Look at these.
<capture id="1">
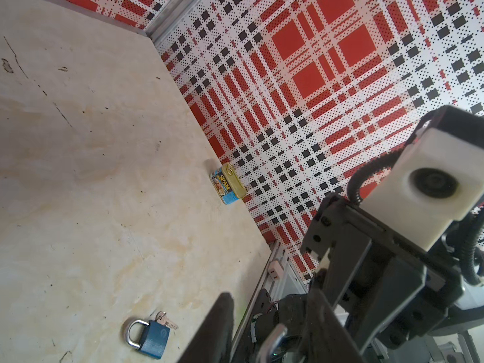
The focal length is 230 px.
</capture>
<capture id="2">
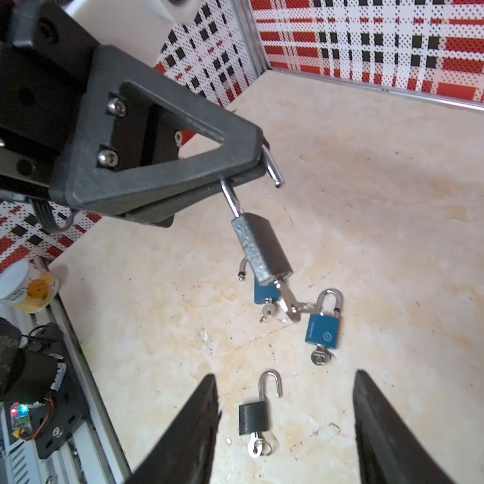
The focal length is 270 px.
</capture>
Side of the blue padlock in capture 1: left.
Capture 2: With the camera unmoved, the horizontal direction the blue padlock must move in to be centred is left.
